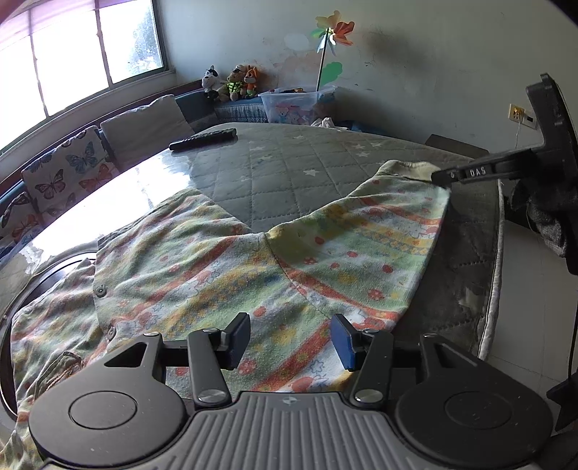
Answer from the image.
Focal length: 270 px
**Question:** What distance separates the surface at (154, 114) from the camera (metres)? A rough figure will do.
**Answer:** 1.51 metres

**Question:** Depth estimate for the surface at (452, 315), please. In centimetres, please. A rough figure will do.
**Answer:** 17 centimetres

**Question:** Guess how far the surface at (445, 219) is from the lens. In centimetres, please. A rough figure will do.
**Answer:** 25 centimetres

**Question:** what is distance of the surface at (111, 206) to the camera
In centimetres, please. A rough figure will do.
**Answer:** 39 centimetres

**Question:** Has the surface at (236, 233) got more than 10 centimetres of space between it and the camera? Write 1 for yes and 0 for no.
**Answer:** 1

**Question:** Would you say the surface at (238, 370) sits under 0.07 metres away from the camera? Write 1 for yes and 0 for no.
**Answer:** 0

